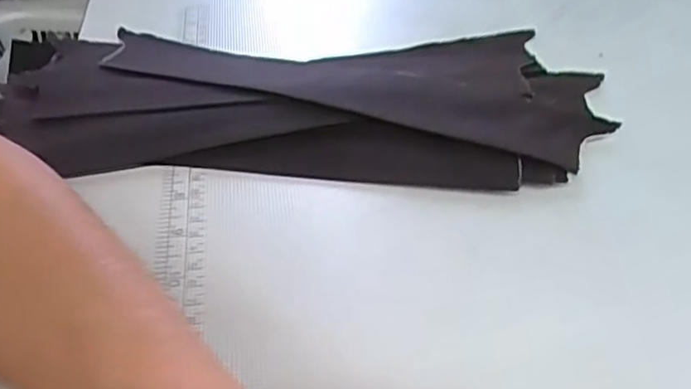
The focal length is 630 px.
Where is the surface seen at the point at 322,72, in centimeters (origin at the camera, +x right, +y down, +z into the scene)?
(-1.4, -7.5, 39.1)

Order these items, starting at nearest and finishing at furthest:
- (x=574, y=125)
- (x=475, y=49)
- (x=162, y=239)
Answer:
(x=162, y=239) < (x=574, y=125) < (x=475, y=49)

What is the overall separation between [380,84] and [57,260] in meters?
0.21

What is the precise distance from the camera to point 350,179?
0.32 metres

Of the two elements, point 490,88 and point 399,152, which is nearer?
point 399,152

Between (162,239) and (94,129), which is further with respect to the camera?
(94,129)

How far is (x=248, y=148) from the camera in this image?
328 millimetres

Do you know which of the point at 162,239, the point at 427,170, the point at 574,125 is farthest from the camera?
the point at 574,125

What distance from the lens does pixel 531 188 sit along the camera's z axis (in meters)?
0.33

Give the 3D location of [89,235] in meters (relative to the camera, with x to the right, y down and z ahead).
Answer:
(-0.097, 0.015, 0.236)

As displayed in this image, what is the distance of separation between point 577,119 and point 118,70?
27.0 centimetres

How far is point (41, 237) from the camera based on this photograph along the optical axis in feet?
0.75

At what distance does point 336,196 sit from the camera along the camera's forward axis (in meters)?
0.32

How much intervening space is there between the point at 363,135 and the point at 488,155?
0.214ft

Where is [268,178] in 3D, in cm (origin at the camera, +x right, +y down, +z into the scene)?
(-4.0, -0.8, 32.5)

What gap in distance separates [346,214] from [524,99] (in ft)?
0.44

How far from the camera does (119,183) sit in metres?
0.32

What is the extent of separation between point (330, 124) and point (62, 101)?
0.500 feet

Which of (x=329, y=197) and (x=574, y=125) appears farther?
(x=574, y=125)

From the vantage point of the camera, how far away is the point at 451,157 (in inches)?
12.88

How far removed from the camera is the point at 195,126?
343 mm

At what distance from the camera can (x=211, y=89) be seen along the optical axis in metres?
0.36

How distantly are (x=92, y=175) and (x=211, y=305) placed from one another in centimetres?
9.3
